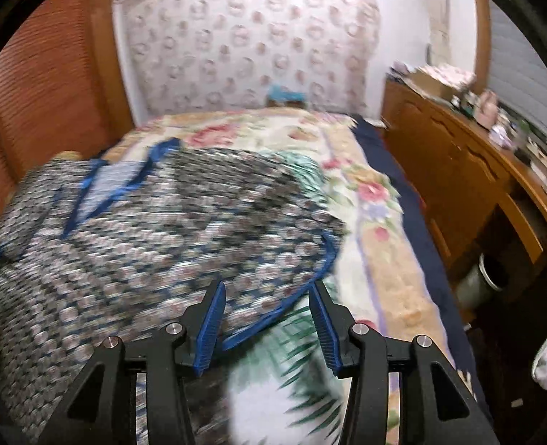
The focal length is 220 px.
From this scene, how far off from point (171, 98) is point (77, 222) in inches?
81.18

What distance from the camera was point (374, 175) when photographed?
0.74m

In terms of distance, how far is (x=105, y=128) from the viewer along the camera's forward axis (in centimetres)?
101.4

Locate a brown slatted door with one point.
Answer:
(48, 91)

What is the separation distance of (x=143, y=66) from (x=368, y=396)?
2.45 meters

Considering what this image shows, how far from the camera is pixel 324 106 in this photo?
1.76 meters

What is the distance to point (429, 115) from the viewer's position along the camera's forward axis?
105.2cm

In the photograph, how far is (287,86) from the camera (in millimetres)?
1693

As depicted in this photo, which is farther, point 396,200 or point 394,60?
point 394,60

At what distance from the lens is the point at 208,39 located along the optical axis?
1.40 meters

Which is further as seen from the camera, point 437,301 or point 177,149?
point 437,301

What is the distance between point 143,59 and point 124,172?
206.9 centimetres

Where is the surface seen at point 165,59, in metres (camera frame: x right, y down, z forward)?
(-0.951, -1.486, 1.498)

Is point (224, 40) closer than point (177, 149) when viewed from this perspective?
No

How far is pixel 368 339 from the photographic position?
6.7cm

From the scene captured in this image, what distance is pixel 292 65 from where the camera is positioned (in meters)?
1.56

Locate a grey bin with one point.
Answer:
(485,276)

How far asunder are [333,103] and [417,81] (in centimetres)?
78.4

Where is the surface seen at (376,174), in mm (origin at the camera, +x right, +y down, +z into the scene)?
(363, -171, 743)
